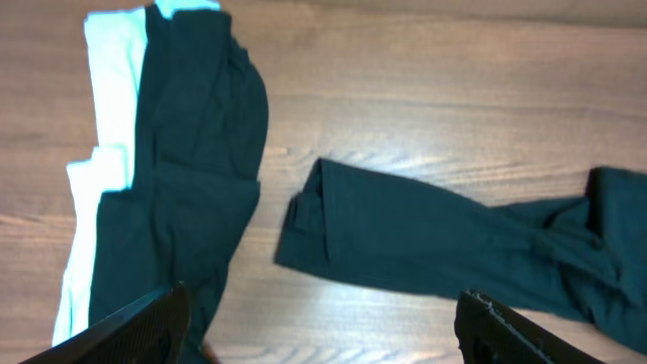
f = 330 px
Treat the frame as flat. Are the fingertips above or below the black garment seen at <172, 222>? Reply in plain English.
In the frame, the fingertips are below the black garment seen at <172, 222>.
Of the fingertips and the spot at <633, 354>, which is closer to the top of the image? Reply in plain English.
The fingertips are nearer the top of the image than the spot at <633, 354>.
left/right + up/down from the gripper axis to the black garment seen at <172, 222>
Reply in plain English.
The gripper should go 0.208 m to the left and 0.174 m down.
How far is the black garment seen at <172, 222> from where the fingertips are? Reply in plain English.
That's about 0.408 m.
